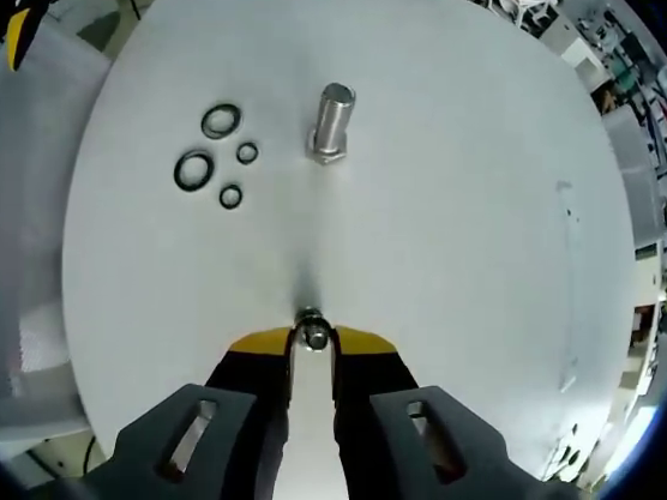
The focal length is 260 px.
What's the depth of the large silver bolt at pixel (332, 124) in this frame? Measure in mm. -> 145
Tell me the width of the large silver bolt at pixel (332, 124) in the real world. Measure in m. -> 0.02
